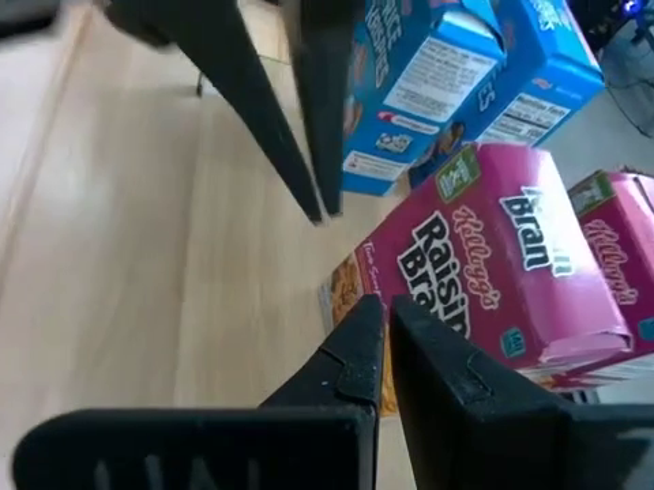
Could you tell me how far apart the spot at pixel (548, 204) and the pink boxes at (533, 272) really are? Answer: That's roughly 27 mm.
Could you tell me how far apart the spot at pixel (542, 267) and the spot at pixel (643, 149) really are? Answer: That's roughly 2956 mm.
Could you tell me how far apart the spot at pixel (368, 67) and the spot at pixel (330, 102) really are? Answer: That's roughly 114 mm.
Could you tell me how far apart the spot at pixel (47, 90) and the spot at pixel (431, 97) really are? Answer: That's roughly 239 mm.
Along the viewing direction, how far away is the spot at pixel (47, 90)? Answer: Approximately 283 mm.
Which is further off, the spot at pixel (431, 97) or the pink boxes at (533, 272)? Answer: The spot at pixel (431, 97), I'd say.
